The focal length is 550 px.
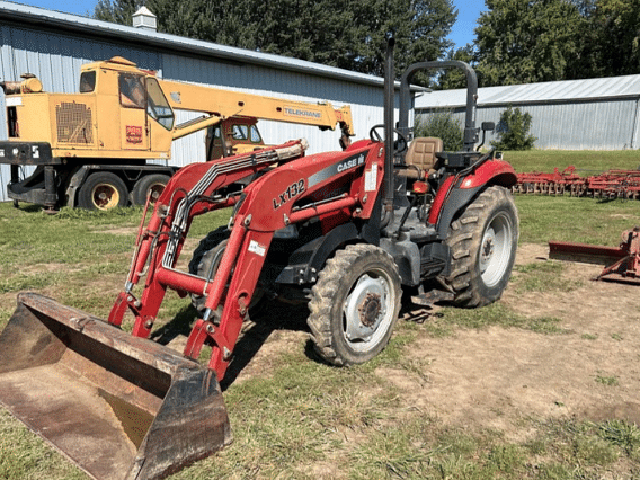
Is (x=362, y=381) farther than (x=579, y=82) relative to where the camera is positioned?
No

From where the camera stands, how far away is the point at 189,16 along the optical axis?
3319cm

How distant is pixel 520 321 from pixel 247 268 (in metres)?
2.85

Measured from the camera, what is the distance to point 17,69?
13230 mm

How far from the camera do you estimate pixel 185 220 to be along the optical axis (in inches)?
144

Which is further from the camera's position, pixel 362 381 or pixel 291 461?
pixel 362 381

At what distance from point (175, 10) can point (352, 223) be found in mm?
34472

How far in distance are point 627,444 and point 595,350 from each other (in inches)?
56.0

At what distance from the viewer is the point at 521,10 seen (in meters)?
47.0

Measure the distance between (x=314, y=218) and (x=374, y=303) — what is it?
0.74 meters

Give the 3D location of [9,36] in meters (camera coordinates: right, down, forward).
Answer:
(-7.22, -4.73, 12.98)

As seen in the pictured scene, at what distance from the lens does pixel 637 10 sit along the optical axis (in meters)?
41.8

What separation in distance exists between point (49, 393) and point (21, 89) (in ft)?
31.4

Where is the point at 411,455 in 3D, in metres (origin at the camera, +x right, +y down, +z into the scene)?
(0.48, 1.12, 2.86)

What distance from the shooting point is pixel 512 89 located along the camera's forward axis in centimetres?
3576

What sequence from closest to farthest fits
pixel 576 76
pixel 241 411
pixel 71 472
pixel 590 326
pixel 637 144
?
pixel 71 472
pixel 241 411
pixel 590 326
pixel 637 144
pixel 576 76

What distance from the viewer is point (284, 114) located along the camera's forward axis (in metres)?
11.8

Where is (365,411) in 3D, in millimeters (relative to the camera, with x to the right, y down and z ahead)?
(272, 1022, 3294)

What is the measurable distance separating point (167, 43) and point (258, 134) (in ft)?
13.4

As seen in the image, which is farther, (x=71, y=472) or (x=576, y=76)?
(x=576, y=76)

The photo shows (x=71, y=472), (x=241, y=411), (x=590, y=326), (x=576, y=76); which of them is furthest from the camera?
(x=576, y=76)

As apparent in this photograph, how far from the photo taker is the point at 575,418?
3255 mm

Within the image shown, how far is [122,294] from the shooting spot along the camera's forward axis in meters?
3.59
